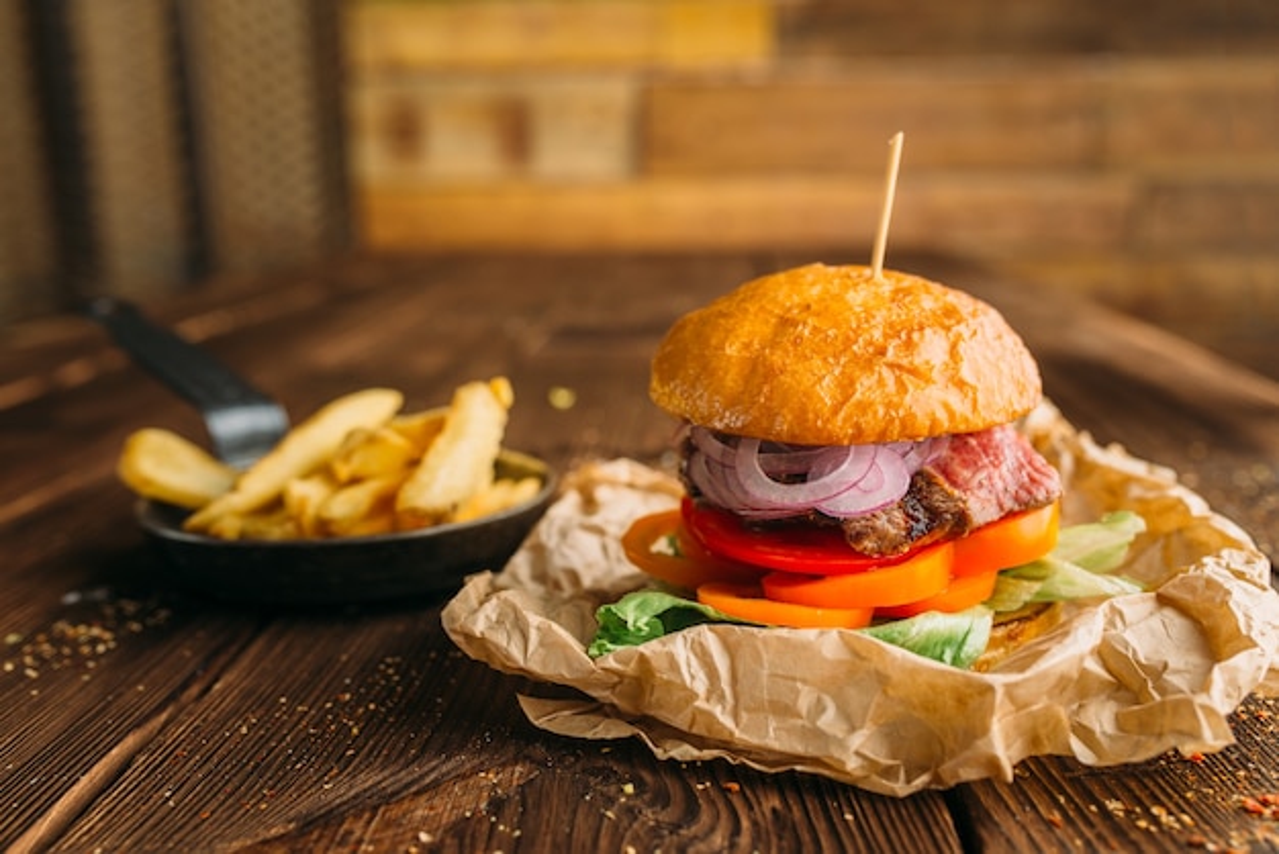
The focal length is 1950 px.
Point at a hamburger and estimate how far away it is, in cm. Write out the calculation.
Position in the image: (850, 456)
Endpoints: (650, 395), (1128, 526)
Span in pixels = sqrt((1128 - 650)^2 + (526 - 395)^2) = 496 px
Actual span ≈ 14.2 cm
Distance = focal length * actual span / span in pixels = 1950 * 14.2 / 496 = 55.8 cm
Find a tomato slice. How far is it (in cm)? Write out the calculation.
Position in the image: (777, 544)
Endpoints: (685, 524), (902, 560)
Span in pixels = sqrt((902 - 685)^2 + (560 - 524)^2) = 220 px
Actual span ≈ 6.3 cm
Distance = focal length * actual span / span in pixels = 1950 * 6.3 / 220 = 55.8 cm
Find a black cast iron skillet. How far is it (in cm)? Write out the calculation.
Position in the image: (301, 556)
Endpoints: (88, 311), (460, 585)
Span in pixels = sqrt((460 - 88)^2 + (585 - 311)^2) = 462 px
Actual span ≈ 14.7 cm
Distance = focal length * actual span / span in pixels = 1950 * 14.7 / 462 = 62.0 cm
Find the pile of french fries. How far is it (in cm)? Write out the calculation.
Position in the image: (342, 470)
Endpoints: (129, 487), (538, 479)
Span in pixels = sqrt((538 - 129)^2 + (487 - 479)^2) = 409 px
Actual span ≈ 13.2 cm
Distance = focal length * actual span / span in pixels = 1950 * 13.2 / 409 = 62.9 cm
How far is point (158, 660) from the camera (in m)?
0.590
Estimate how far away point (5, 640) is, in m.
0.609
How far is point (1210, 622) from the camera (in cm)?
53.6
